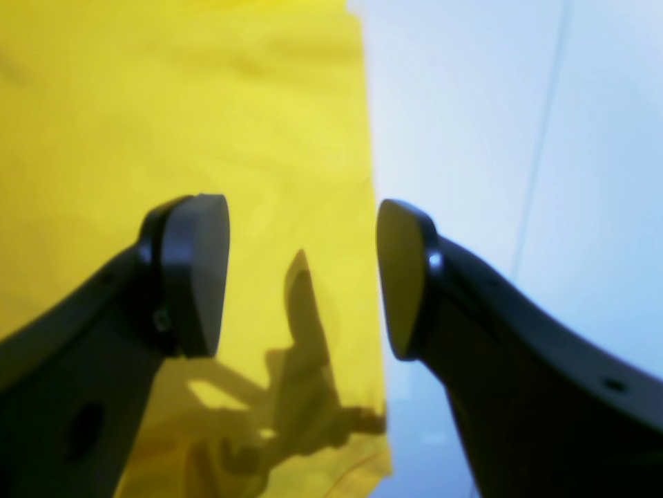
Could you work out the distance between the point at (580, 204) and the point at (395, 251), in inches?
7.8 in

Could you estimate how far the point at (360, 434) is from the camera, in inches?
8.2 in

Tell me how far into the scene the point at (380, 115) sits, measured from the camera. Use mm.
206 mm

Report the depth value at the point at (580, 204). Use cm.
24.4 cm

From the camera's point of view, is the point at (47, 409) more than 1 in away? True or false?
true

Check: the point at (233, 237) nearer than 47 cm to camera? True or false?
true

